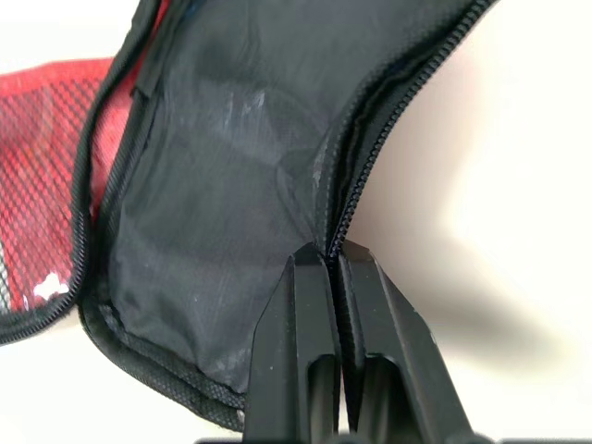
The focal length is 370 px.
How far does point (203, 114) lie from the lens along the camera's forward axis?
0.143 meters

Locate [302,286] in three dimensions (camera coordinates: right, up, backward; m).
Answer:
(0.002, -0.013, -0.072)

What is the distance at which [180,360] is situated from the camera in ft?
0.397

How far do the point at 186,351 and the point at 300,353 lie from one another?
74 mm

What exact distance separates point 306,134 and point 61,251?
0.375ft

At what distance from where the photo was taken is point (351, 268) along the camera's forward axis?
0.247 ft

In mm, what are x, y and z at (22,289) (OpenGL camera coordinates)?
(-114, -29, -153)

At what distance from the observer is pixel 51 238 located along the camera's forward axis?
155 mm

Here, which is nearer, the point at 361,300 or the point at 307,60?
the point at 361,300

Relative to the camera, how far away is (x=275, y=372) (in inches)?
2.29

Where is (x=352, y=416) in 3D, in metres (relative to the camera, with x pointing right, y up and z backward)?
(0.011, -0.035, -0.065)

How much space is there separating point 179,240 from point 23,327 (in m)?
0.089

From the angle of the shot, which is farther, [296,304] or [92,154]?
[92,154]

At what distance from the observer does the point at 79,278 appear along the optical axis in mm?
141

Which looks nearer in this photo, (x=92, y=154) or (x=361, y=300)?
(x=361, y=300)

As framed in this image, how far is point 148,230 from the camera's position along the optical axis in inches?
5.53

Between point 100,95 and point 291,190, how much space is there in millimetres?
106

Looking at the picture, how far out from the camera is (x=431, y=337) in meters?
0.064

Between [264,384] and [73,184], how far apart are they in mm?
137

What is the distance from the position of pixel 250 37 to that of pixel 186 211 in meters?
0.069

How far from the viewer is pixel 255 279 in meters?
0.115
